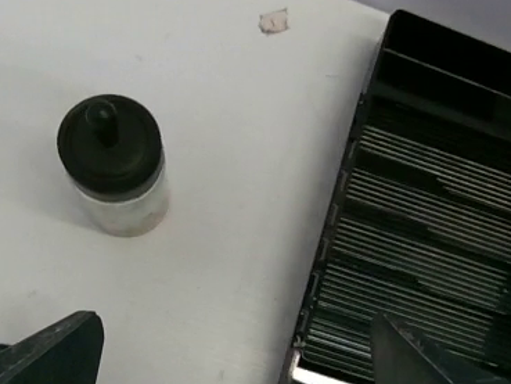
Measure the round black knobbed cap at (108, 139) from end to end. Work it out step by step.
Physical size ≈ 6.1 cm
Edge pixels: (102, 95), (117, 197)
Apparent size = √((117 - 102)² + (197 - 95)²) = 103 px
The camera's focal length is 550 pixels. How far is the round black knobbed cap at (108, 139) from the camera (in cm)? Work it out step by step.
Depth = focal length · physical size / apparent size = 550 · 6.1 / 103 = 32.6 cm
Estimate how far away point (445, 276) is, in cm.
43.5
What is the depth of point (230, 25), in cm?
47.0
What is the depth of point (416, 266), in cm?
43.6
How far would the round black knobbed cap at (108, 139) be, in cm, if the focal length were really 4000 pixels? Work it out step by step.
Depth = focal length · physical size / apparent size = 4000 · 6.1 / 103 = 236.9 cm
